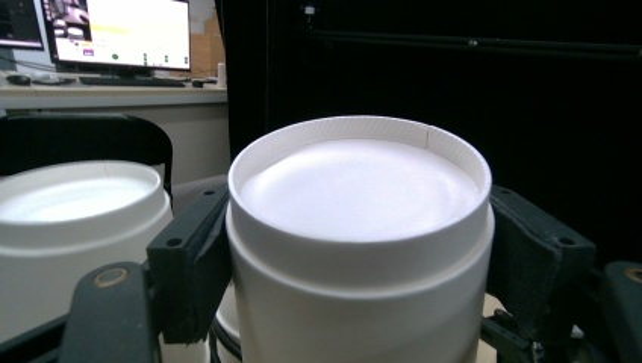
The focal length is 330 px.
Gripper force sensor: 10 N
- How much more remote from the camera is the lit monitor at (x=114, y=35) than pixel (x=386, y=348) in inches?
- roughly 59.3 inches
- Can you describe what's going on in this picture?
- A dark gripper has its two jaws on either side of a white cylindrical container, with a similar white container off to the left. Behind them are a black chair back and a desk with computer equipment, while a large black surface fills the right side of the background.
- Please determine how far apart the cup at (x=356, y=227) and the lit monitor at (x=114, y=35) are. Use inches.
- roughly 76.5 inches
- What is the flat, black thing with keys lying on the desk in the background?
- A computer keyboard
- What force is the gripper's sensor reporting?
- 10 N
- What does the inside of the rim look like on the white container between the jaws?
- It has a fine, ridged texture with a thin vertical seam line.
